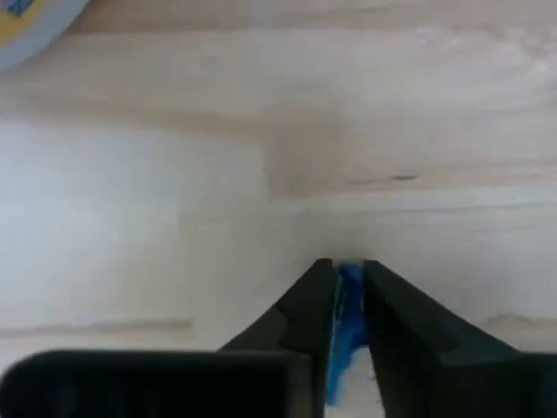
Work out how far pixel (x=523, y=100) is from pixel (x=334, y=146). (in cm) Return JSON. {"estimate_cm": 5.0}
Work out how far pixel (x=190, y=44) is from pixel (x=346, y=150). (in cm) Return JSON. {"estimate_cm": 4.4}
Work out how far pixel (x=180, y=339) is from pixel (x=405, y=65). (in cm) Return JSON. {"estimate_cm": 9.3}
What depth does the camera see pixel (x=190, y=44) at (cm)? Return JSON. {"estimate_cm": 8.9}
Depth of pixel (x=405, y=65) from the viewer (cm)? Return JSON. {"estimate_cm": 8.9}
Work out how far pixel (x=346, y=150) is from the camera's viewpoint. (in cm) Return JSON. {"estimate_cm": 9.4}
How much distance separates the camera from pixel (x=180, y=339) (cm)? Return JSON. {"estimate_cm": 10.6}
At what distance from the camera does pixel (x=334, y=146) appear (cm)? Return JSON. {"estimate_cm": 9.4}
